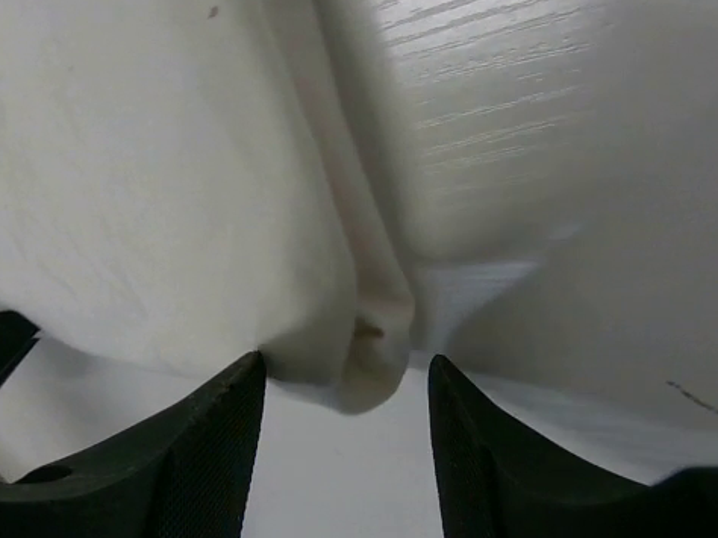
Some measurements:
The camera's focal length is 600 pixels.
Distance of the spot at (647, 452) from the lens (inches)? A rough figure will do.
Answer: 5 inches.
Can you tell how far the spot at (226, 17) is from the camera?
[A] 1 inch [B] 2 inches [C] 5 inches
Answer: C
Between the spot at (74, 31) and the spot at (532, 203), what's the distance?
[A] 5 inches [B] 3 inches
Answer: A
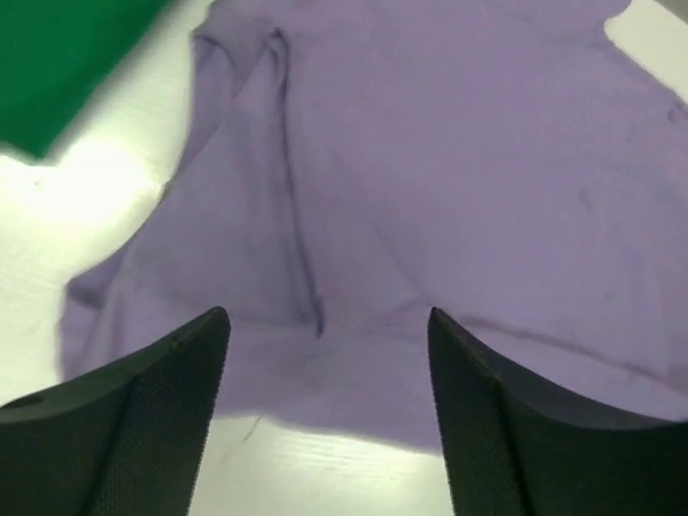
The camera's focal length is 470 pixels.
Distance of the spot at (598, 355) from the lens?
[A] 29 inches [B] 16 inches
Answer: B
Can you tell how far the spot at (612, 106) is from the camera?
[A] 21 inches [B] 14 inches
Answer: B
Between the spot at (350, 432) and the spot at (17, 73), what's the distance?
[A] 32 inches [B] 23 inches [C] 11 inches [D] 16 inches
Answer: C
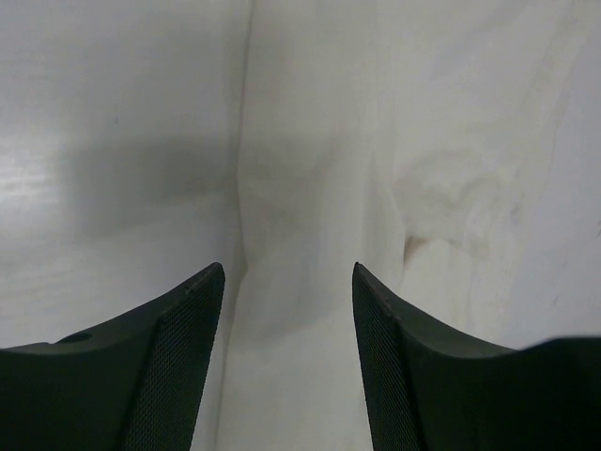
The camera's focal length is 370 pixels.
Distance of the spot at (30, 193) from the lens?
[A] 9 inches [B] 6 inches [C] 23 inches [D] 14 inches
Answer: B
Can you tell how far the spot at (377, 324) is from the camera?
[A] 4 inches [B] 12 inches [C] 7 inches
Answer: A
Between the spot at (25, 63) and the spot at (377, 324), what's the distance?
[A] 13 inches [B] 6 inches
Answer: B
